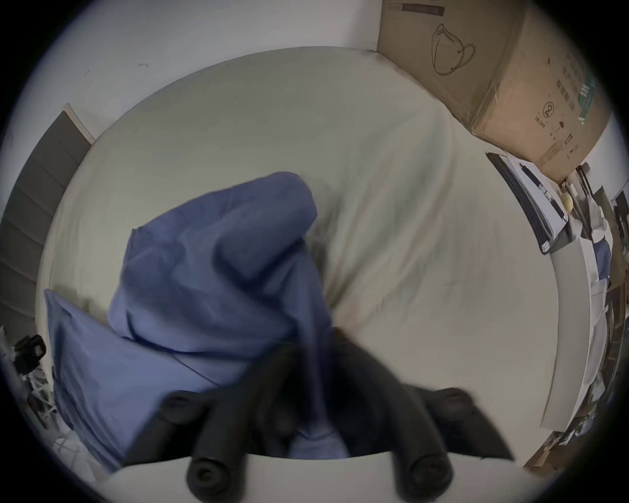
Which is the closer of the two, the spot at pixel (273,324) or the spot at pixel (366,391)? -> the spot at pixel (366,391)
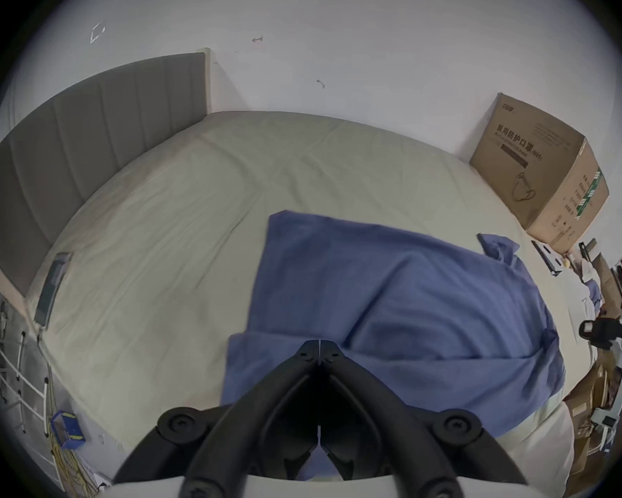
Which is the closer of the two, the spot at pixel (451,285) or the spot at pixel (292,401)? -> the spot at pixel (292,401)
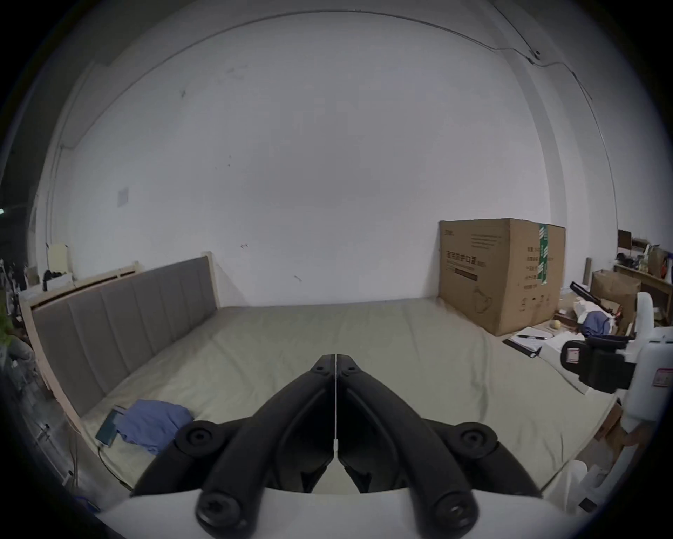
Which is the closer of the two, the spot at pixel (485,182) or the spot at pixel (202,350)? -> the spot at pixel (202,350)
